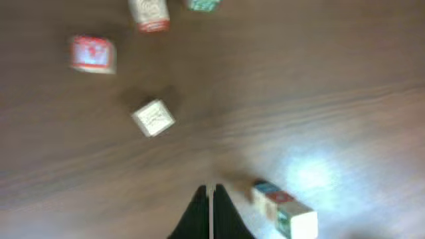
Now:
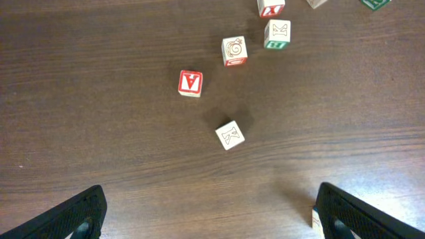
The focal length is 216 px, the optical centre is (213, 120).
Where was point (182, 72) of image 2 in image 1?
[76, 38]
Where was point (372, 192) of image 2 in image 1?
[308, 160]
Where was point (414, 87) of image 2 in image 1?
[341, 54]
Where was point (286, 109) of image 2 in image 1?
[219, 82]
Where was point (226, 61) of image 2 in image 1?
[141, 25]
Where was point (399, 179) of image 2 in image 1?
[329, 145]
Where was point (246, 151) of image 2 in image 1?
[176, 134]
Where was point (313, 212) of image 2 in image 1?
[254, 189]
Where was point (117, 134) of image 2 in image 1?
out of view
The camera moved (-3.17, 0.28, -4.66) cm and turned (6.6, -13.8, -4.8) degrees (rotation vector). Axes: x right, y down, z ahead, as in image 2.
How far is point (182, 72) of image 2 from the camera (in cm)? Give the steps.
Match in image 1: (76, 38)
Lens distortion: small
Corrected for the turn = (76, 38) rotated by (-6.6, 13.8, 4.8) degrees = (149, 65)
Parallax in x = 149 − 182 = -33 px
Pixels from centre = 149 − 213 = -64 px
Depth = (focal length × move right − pixels from centre × move ahead) ÷ parallax = (216 × (-3.17) − (-64) × (-4.66)) ÷ (-33) = (-684.72 − 298.24) ÷ (-33) = -982.96 ÷ (-33) = 29.8 cm
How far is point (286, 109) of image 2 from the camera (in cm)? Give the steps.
Match in image 1: (219, 82)
Lens distortion: small
Corrected for the turn = (219, 82) rotated by (-6.6, 13.8, 4.8) degrees = (274, 109)
Parallax in x = 274 − 286 = -12 px
Pixels from centre = 274 − 213 = 61 px
Depth = (focal length × move right − pixels from centre × move ahead) ÷ parallax = (216 × (-3.17) − 61 × (-4.66)) ÷ (-12) = (-684.72 − (-284.26)) ÷ (-12) = -400.46 ÷ (-12) = 33.4 cm
